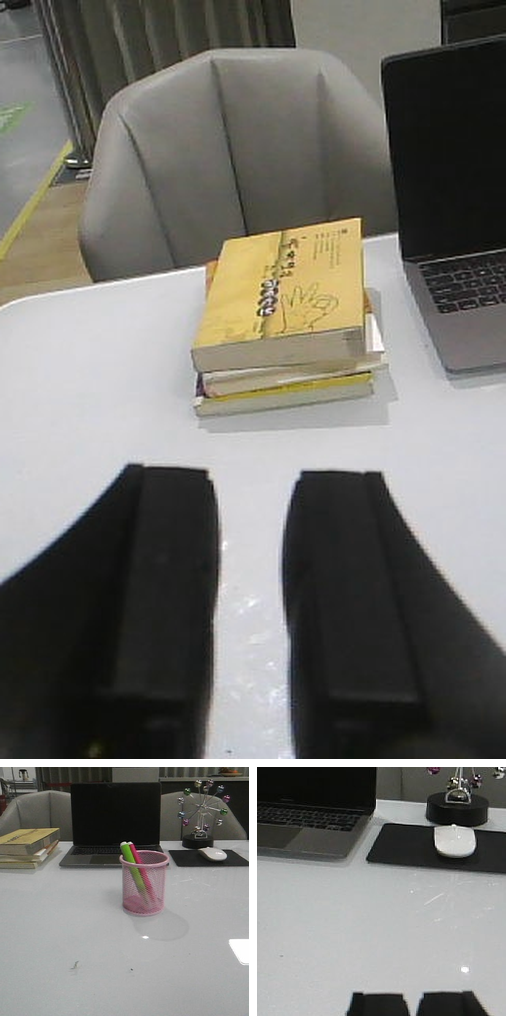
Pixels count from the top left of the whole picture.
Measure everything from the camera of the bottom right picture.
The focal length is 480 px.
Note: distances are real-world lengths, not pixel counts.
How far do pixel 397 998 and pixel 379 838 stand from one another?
611 millimetres

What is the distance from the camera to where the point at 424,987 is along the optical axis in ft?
1.329

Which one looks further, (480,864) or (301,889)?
(480,864)

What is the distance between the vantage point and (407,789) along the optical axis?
3.433 ft

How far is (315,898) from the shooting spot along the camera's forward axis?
544mm

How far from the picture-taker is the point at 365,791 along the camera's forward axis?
2.652ft

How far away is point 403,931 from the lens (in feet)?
1.590

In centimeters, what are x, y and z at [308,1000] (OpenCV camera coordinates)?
(-5.9, 8.8, 38.8)

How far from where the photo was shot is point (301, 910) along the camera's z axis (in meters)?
0.518

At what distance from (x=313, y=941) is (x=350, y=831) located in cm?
28.9

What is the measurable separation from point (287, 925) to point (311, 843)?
0.203 metres

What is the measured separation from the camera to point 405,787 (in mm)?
1046

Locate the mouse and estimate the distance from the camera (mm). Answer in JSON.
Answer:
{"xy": [454, 839], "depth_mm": 660}

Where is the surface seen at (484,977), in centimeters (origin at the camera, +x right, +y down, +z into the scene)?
(9.0, 7.5, 41.7)

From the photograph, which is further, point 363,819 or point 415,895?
point 363,819

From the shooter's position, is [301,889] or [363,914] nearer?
[363,914]

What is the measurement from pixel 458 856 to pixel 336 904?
0.628ft

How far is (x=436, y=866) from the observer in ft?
2.057
